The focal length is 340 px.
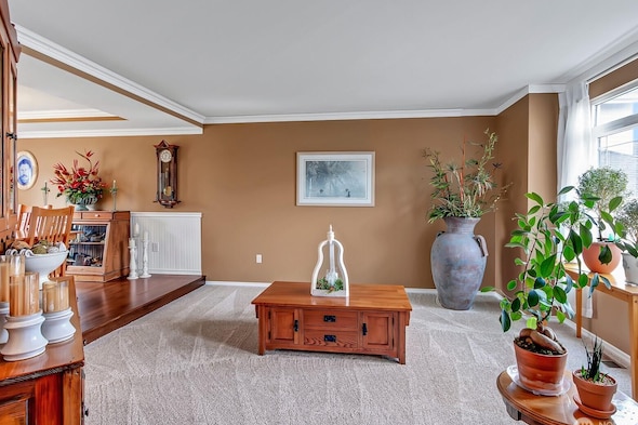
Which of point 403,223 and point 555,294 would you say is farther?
point 403,223

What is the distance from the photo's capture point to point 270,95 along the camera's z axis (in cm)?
397

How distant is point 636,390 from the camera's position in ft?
6.62

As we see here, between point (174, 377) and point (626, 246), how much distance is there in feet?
9.09

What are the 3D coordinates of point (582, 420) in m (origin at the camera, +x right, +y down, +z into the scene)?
(0.88, 0.69, 1.12)

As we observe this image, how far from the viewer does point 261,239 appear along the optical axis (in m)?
4.99

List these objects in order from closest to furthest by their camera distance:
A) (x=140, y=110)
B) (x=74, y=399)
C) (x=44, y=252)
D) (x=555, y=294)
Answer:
1. (x=74, y=399)
2. (x=555, y=294)
3. (x=44, y=252)
4. (x=140, y=110)

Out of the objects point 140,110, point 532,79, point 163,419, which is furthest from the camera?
point 140,110

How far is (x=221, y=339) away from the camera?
3.10 meters

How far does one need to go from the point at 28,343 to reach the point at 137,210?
4.65 m

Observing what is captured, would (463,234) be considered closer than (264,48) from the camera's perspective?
No

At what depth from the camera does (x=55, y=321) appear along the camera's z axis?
1.21 m

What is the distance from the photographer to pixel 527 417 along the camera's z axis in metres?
1.18

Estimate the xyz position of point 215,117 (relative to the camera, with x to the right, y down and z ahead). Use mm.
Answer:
(-1507, -1393, 5030)

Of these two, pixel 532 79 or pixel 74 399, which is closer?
pixel 74 399

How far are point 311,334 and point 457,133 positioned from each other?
10.8 feet

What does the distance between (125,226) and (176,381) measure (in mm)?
3473

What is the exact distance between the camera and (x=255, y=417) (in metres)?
1.99

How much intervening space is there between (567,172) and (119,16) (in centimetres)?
393

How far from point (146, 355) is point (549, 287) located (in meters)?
2.88

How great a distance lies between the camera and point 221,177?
5082 mm

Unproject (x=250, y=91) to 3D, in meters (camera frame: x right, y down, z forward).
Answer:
(-0.76, -1.35, 3.83)

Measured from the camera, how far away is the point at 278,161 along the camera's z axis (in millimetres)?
4922
